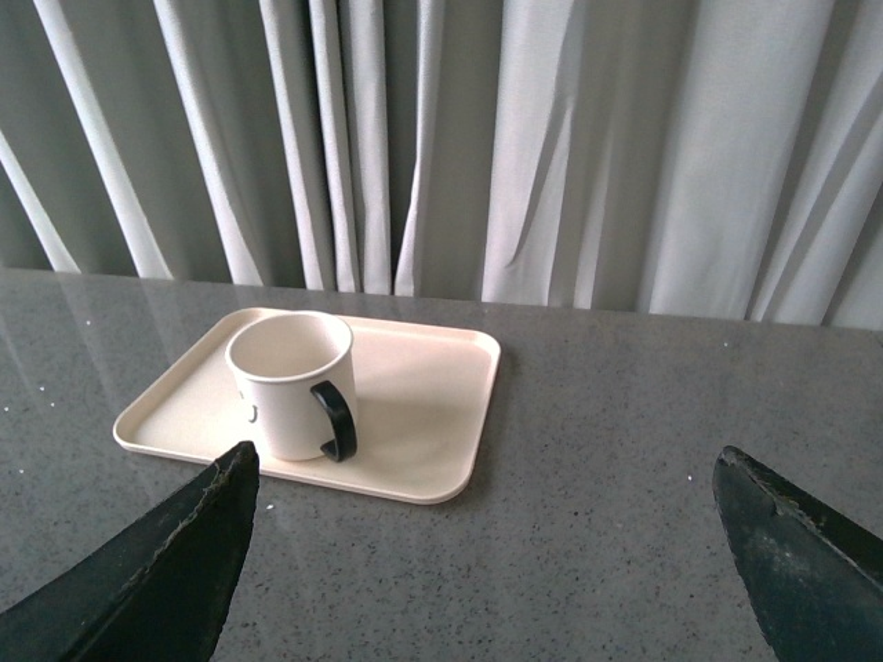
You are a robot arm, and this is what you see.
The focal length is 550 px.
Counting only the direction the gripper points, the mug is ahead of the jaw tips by 31.1 centimeters.
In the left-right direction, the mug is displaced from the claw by 13.5 centimeters to the left.
